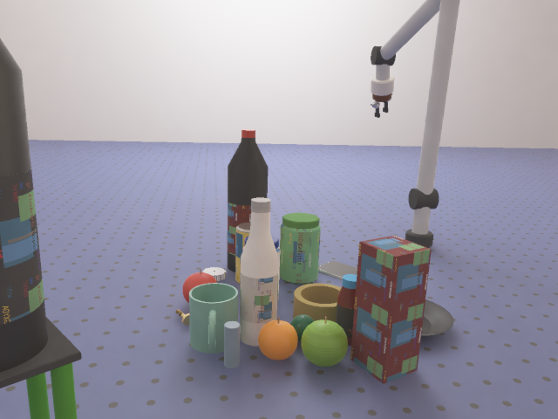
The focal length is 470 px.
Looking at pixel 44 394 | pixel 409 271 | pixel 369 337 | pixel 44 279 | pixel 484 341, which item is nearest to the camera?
pixel 44 394

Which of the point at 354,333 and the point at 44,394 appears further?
the point at 354,333

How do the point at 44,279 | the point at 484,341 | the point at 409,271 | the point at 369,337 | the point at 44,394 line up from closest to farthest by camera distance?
1. the point at 44,394
2. the point at 409,271
3. the point at 369,337
4. the point at 484,341
5. the point at 44,279

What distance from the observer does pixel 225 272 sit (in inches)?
39.40

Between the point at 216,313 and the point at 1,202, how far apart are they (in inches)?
15.92

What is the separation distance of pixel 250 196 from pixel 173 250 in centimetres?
29.6

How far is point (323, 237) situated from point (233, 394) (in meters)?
0.729

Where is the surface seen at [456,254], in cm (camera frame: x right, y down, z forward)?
(45.8, 11.6, 120.5)

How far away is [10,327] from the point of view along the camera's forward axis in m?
0.370

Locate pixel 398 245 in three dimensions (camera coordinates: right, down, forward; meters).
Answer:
(0.166, 0.050, 0.651)

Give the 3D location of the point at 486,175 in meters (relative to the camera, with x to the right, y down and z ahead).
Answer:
(1.103, -0.183, 2.476)

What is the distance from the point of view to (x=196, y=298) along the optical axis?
2.472 ft

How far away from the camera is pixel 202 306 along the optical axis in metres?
0.699

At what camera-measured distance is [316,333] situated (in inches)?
26.45

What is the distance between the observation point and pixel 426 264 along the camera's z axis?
0.644 metres

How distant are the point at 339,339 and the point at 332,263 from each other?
16.81 inches

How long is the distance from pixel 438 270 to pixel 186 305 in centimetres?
59.1

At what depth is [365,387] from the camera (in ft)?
2.118

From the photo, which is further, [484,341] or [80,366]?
[484,341]

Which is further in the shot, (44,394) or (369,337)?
(369,337)

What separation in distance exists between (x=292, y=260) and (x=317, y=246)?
61 millimetres

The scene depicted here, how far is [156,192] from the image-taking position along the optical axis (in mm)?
1806

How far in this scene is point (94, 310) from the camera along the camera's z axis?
0.841 metres
